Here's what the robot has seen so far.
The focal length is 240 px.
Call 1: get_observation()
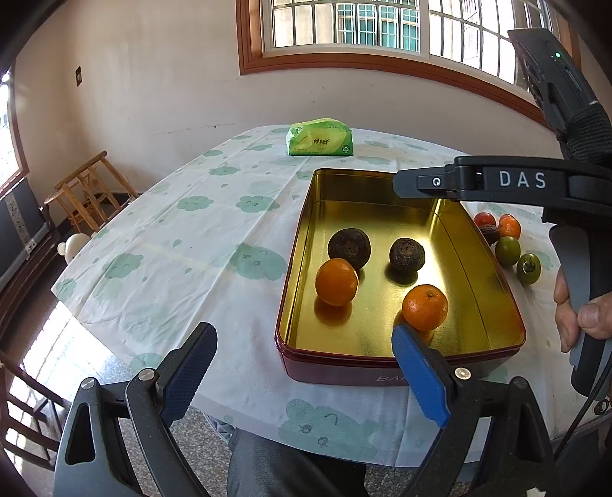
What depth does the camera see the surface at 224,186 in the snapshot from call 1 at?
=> Approximately 14.4 in
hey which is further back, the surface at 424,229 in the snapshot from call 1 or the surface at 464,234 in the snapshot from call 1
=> The surface at 424,229 in the snapshot from call 1
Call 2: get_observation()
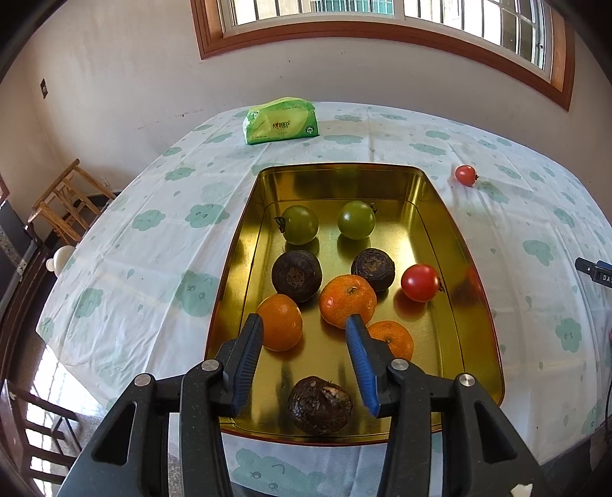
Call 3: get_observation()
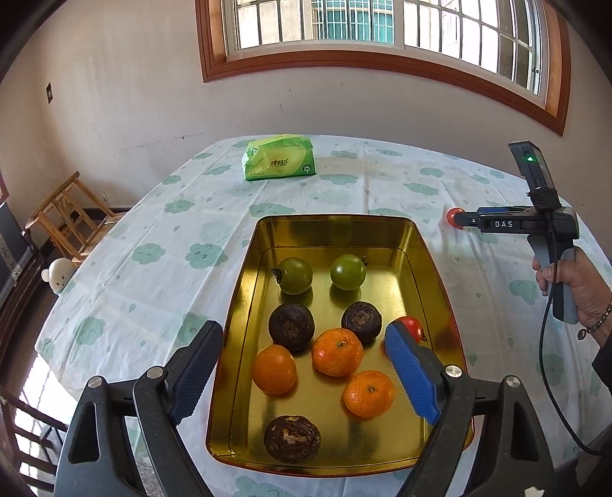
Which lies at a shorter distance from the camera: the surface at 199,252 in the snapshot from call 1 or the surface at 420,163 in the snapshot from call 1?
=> The surface at 199,252 in the snapshot from call 1
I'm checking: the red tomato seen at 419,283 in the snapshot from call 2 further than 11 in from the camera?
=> Nope
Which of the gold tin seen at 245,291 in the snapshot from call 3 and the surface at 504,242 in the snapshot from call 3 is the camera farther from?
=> The surface at 504,242 in the snapshot from call 3
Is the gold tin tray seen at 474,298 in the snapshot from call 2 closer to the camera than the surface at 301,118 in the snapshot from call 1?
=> Yep
